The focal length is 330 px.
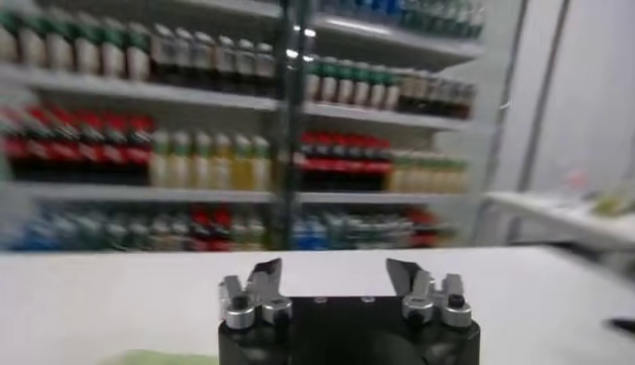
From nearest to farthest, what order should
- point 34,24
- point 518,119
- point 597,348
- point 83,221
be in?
point 597,348, point 34,24, point 83,221, point 518,119

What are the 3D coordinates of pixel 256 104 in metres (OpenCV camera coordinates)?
(-0.230, -0.312, 1.231)

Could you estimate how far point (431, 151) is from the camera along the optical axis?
5.523ft

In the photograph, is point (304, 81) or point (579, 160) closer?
point (304, 81)

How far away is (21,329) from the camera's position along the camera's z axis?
343mm

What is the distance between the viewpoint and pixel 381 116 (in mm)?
1387

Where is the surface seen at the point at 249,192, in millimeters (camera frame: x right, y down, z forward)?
(-266, 20, 1281)

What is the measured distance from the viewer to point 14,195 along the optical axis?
1.053m

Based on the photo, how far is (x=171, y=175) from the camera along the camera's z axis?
3.929 feet

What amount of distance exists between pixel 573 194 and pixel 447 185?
1.625ft

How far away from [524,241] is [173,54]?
2846mm

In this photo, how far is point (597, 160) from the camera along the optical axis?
2.804 meters

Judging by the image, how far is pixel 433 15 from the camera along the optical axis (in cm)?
140.8

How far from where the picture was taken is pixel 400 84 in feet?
4.690

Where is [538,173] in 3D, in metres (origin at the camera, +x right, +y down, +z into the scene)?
(1.794, -0.119, 2.641)

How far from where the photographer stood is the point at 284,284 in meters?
0.492

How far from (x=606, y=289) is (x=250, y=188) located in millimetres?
1083

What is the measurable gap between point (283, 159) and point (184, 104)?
0.554 meters

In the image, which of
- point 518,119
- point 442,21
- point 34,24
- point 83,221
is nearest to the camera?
point 34,24

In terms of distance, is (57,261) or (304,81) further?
(304,81)

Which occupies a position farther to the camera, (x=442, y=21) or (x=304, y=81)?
(x=442, y=21)

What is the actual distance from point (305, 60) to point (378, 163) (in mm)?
555

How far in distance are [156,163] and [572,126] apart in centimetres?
305.1
